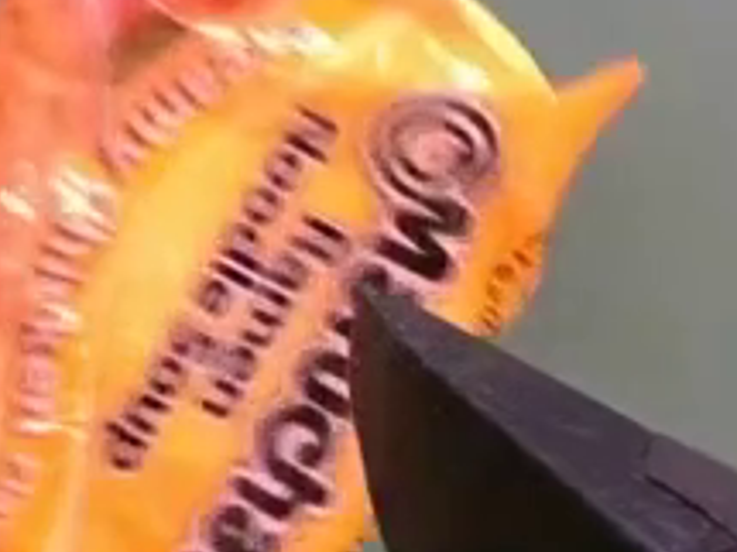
the spot at (505, 217) depth value (centimeters) = 20
the spot at (673, 84) z-depth (centimeters) = 23
depth reading for the spot at (131, 529) (centimeters) = 19
